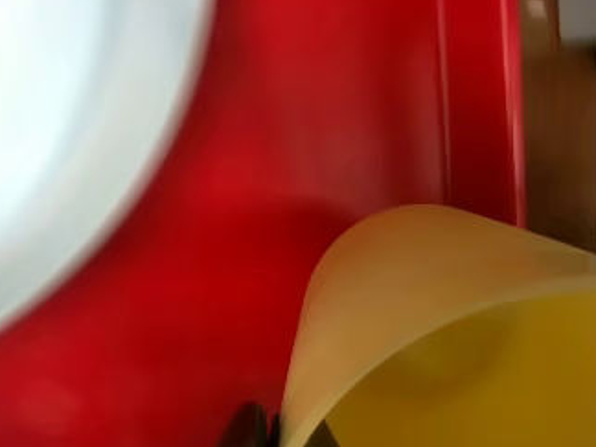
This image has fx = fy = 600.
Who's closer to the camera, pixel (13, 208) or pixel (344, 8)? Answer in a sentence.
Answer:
Pixel (13, 208) is nearer the lens.
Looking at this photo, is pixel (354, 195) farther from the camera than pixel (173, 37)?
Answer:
yes
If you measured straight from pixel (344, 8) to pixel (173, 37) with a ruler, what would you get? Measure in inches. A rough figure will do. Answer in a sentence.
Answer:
They're about 2 inches apart.
